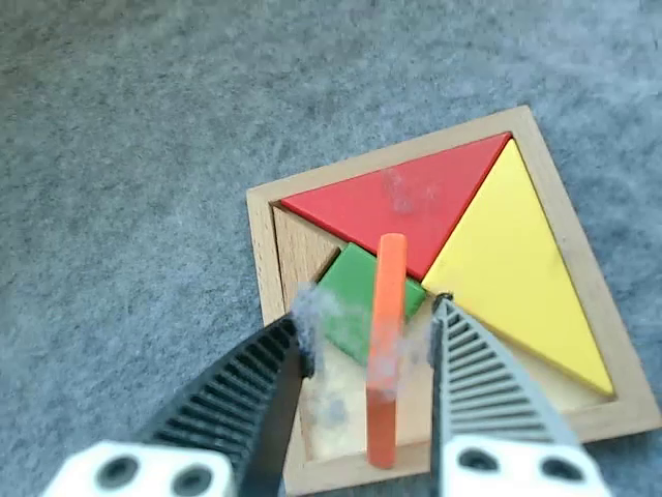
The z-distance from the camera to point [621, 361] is 0.148 m.
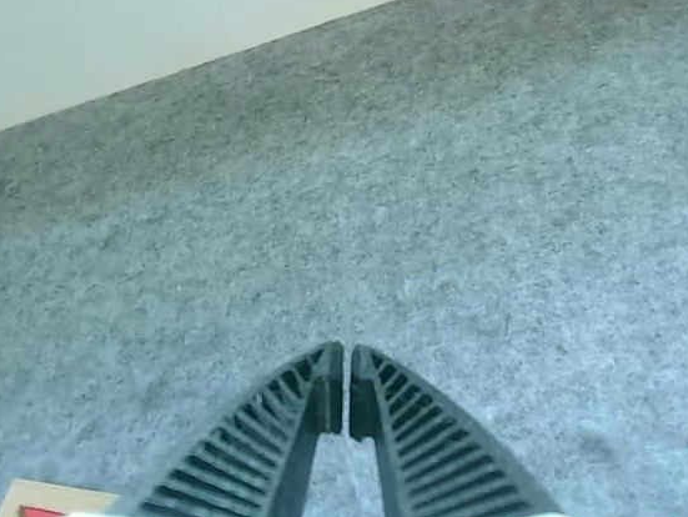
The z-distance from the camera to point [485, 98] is 0.292 m.
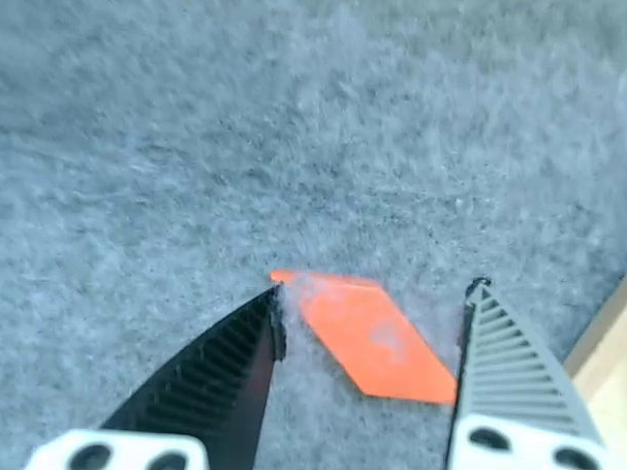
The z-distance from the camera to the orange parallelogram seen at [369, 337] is 0.144 m.
